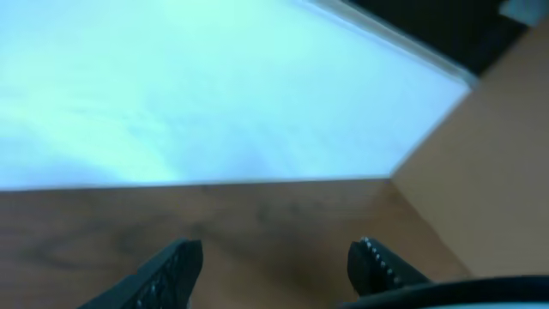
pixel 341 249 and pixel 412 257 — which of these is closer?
pixel 341 249

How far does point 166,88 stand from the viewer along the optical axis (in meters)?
0.373

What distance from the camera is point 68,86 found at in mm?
318

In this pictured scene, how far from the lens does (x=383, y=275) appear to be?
0.072 meters

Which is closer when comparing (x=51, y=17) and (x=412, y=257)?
(x=51, y=17)

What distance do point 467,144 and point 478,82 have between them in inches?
6.70

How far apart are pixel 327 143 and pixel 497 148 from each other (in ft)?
1.505

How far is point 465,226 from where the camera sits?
75.5cm

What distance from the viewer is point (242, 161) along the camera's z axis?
0.548 meters

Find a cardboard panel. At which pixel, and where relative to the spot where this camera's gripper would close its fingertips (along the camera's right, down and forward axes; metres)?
[489, 163], offset (0.555, -0.011, 0.624)

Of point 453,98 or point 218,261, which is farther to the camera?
point 453,98

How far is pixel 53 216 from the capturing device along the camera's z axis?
1.221 ft

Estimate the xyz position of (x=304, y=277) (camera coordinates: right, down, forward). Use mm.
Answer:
(48, 215, 490)

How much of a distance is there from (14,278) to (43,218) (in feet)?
0.260

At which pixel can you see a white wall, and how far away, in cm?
(215, 94), 41.2 cm

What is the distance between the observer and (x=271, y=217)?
0.561m

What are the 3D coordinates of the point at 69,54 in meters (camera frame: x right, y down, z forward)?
(-0.223, -0.108, 0.296)

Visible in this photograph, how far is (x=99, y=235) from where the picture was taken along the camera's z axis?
0.382 meters

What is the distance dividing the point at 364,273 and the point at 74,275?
38.4 centimetres
